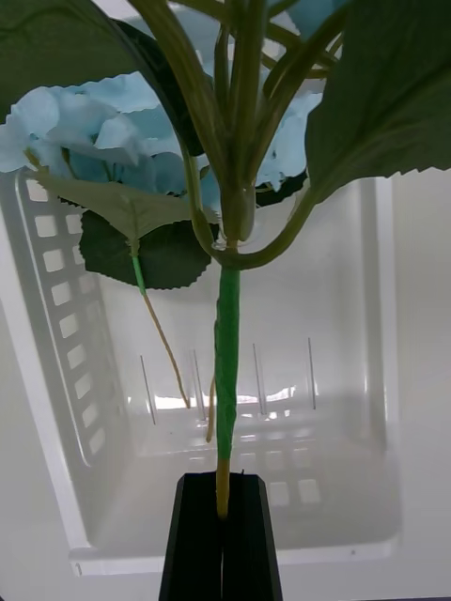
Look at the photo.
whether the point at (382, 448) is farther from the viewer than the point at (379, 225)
Yep
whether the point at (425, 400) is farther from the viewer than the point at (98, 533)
Yep
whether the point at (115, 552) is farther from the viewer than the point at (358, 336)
Nope
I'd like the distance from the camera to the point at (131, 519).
299 mm
